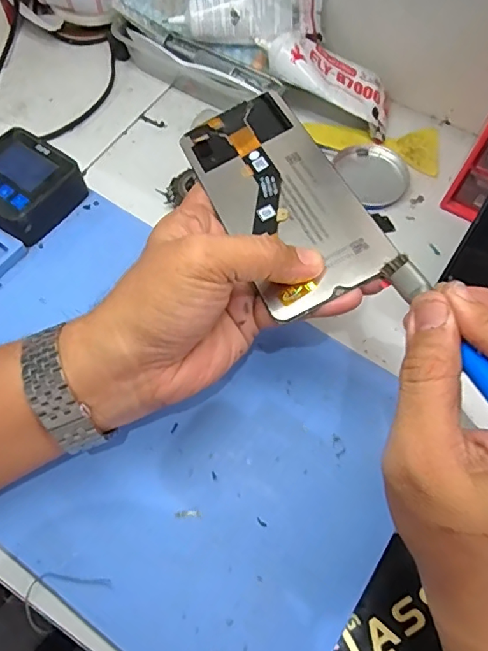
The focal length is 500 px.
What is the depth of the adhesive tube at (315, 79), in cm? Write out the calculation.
Opposite edges: (260, 40), (387, 120)
Actual size ≈ 12.6 cm
Size in the image = √((387 − 260)² + (120 − 40)²) = 150 px
Depth = focal length × actual size / size in the image = 500 × 12.6 / 150 = 42.0 cm
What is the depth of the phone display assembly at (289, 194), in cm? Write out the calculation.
Opposite edges: (238, 104), (341, 294)
Actual size ≈ 12.5 cm
Size in the image = √((341 − 238)² + (294 − 104)²) = 216 px
Depth = focal length × actual size / size in the image = 500 × 12.5 / 216 = 28.9 cm
